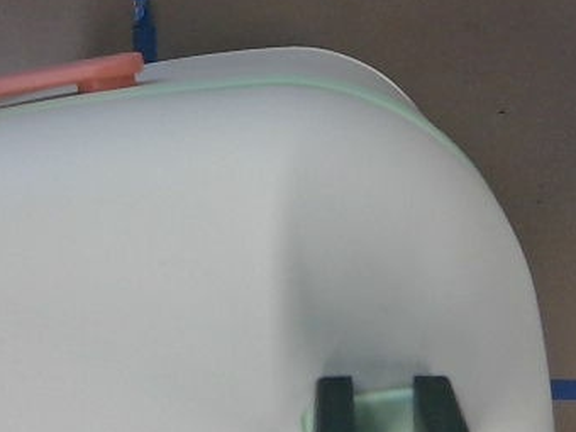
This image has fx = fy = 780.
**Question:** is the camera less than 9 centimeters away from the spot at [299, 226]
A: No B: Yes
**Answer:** A

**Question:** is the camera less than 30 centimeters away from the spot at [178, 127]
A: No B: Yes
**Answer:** B

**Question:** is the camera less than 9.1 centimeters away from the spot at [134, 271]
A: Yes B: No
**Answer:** B

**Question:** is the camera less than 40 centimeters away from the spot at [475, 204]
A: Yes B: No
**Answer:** A

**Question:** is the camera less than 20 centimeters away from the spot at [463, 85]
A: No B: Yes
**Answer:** A

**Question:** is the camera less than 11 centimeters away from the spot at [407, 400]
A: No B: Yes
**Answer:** A

